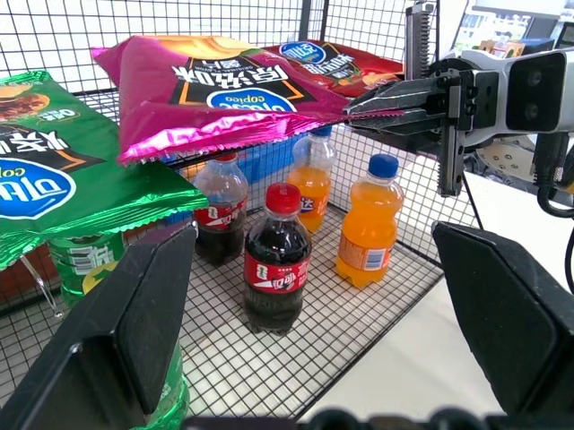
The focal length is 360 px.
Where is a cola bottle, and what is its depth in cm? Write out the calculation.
Pixel: (278, 242)
Endpoints: (245, 257), (309, 259)
Apparent size = √((309 - 245)² + (259 - 257)²) = 64 px
True size ≈ 5.6 cm
Depth = focal length · true size / apparent size = 360 · 5.6 / 64 = 31.5 cm
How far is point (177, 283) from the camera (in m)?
0.087
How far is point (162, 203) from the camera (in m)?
0.155
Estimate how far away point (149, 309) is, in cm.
7.0
